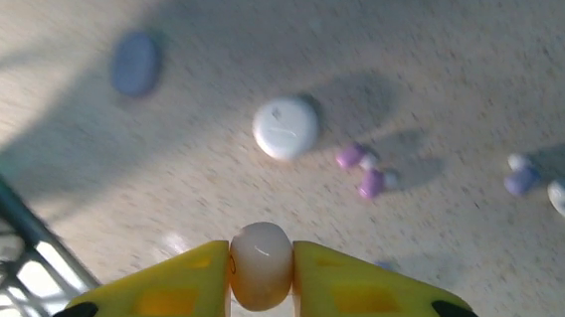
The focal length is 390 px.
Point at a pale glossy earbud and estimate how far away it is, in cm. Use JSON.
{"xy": [262, 263], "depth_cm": 8.3}
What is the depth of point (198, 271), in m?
0.075
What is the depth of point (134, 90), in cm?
33.5
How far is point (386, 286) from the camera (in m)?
0.069
